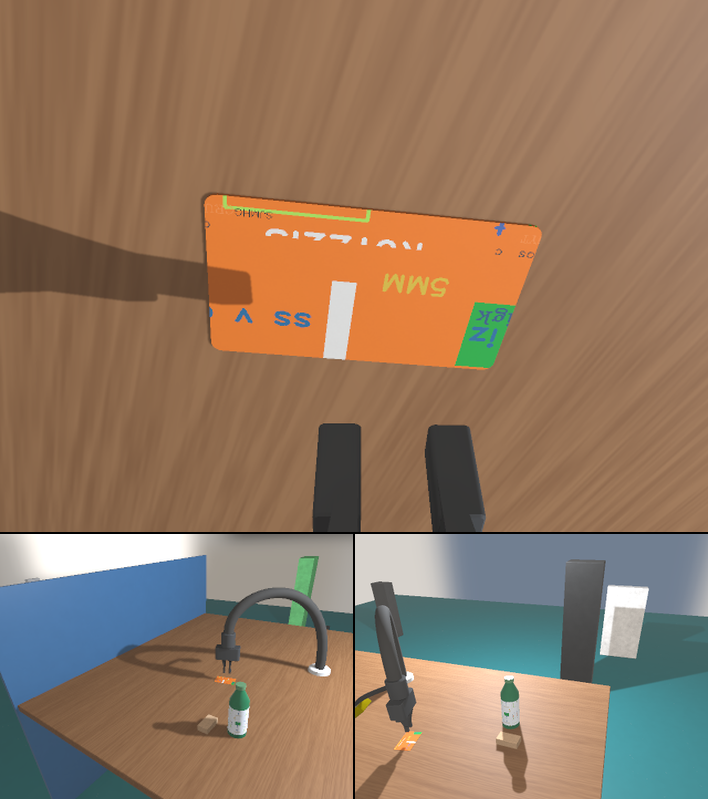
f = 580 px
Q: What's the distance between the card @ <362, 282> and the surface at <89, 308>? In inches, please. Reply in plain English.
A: About 3.1 inches, straight-line.
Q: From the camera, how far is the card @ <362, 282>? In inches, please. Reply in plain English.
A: 6.2 inches.
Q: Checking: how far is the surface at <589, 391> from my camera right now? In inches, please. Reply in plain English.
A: 7.4 inches.
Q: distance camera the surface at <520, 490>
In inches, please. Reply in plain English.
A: It's roughly 8.8 inches from the lens.
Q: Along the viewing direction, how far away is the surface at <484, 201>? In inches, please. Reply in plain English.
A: It's roughly 5.6 inches from the lens.
